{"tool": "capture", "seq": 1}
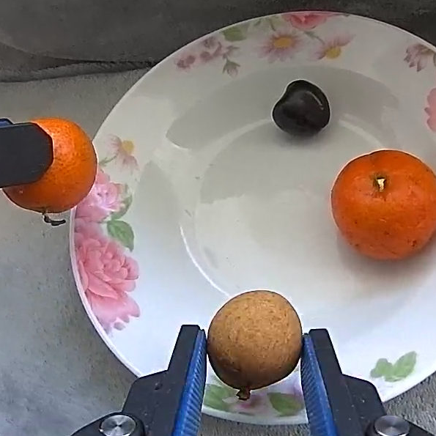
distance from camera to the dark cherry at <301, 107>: 18.7 cm
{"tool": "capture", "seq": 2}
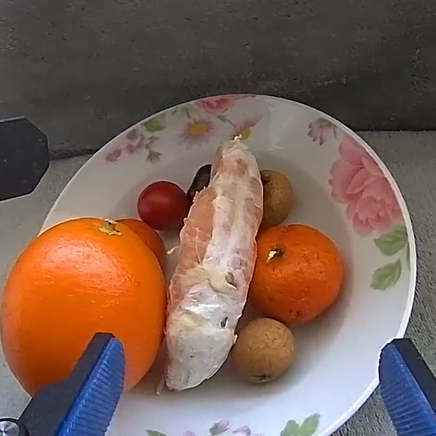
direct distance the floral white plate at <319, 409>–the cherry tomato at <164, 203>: 11.9 cm
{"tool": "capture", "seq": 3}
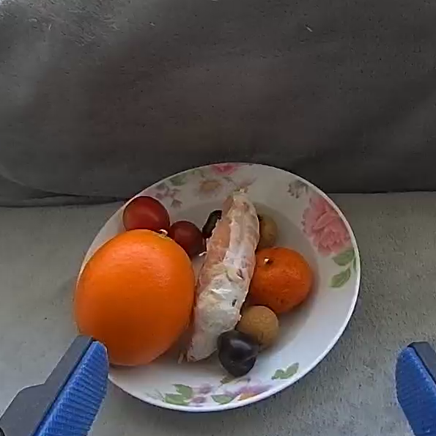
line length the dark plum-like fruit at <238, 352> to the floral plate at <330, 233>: 9.7 cm
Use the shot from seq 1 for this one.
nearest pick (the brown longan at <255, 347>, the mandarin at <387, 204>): the brown longan
